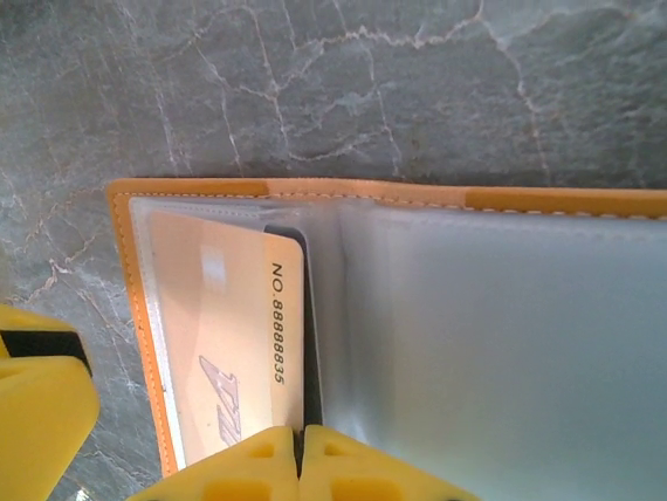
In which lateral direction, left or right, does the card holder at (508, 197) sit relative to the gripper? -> Looks like right.
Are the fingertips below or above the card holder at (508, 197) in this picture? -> The fingertips appear below the card holder at (508, 197) in the picture.
